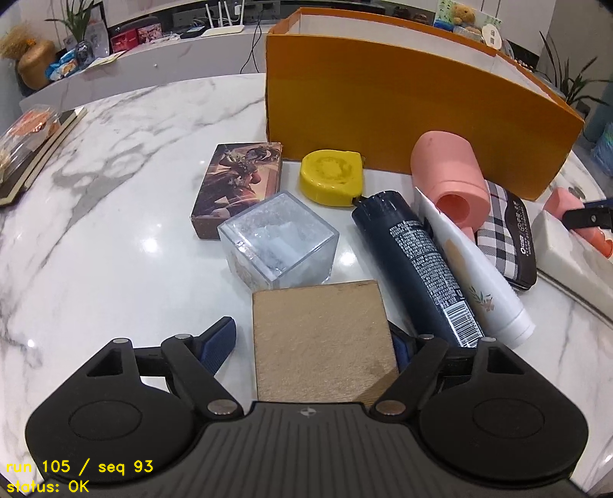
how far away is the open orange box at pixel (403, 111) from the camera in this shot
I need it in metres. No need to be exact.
0.19

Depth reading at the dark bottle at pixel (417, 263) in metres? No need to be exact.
0.15

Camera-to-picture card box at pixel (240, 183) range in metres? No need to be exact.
0.19

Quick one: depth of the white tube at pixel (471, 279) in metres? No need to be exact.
0.14

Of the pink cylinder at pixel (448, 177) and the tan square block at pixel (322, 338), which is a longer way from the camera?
pink cylinder

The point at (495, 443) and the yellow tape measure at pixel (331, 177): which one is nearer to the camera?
point at (495, 443)

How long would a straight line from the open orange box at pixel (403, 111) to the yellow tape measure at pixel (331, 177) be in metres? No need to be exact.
0.08

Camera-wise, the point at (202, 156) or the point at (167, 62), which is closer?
point at (202, 156)

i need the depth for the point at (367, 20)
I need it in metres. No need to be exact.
0.27

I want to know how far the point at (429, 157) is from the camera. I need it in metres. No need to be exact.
0.19

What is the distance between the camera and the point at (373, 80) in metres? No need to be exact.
0.17

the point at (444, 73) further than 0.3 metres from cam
No

